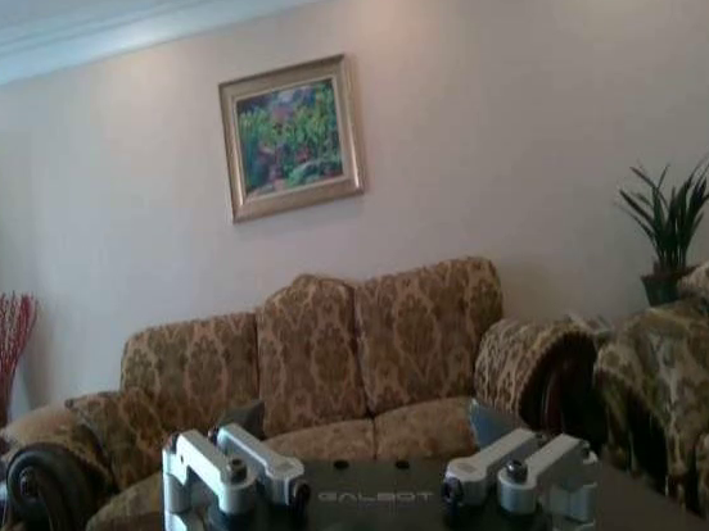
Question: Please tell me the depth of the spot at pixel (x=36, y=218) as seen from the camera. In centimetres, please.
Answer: 258.2 cm

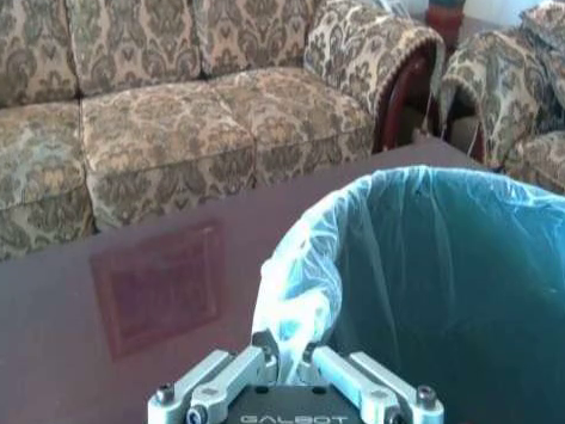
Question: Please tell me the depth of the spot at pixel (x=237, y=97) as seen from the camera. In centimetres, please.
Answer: 162.0 cm

